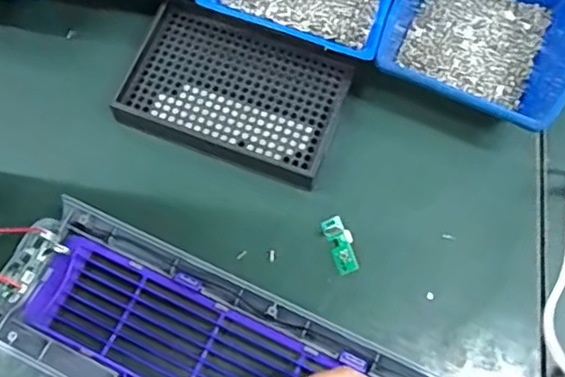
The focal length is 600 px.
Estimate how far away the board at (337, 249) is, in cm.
35.6
